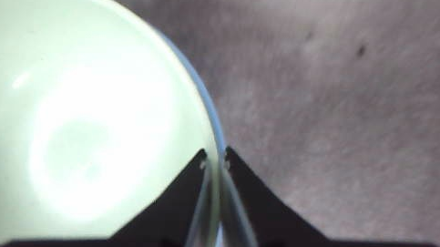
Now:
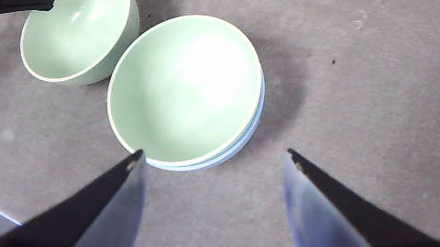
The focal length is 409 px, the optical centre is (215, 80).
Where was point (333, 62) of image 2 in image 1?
[361, 52]
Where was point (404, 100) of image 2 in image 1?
out of view
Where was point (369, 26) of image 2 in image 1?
out of view
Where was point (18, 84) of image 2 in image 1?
out of view
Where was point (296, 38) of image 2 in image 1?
out of view
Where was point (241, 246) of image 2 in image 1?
out of view
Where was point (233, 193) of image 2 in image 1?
out of view
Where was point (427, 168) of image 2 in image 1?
out of view
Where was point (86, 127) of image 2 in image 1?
out of view
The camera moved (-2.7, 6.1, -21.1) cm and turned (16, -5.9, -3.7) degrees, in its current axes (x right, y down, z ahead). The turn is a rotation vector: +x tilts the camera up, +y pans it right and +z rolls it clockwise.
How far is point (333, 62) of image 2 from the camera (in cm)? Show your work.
Match in image 1: (361, 52)
Lens distortion: small
Corrected for the turn = (361, 52) rotated by (-16, 5.9, 3.7) degrees = (413, 181)
Shift in y = 181 - 62 = 119 px
Pixels from centre = 181 - 80 = 101 px
Depth = (focal length * move down - pixels from centre * move ahead) / shift = (409 * 6.1 - 101 * (-21.1)) / 119 = (2494.9 - (-2131.1)) / 119 = 4626 / 119 = 38.9 cm
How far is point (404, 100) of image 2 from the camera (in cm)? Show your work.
Match in image 1: out of view, so can't triangulate
Depth: about 35.5 cm
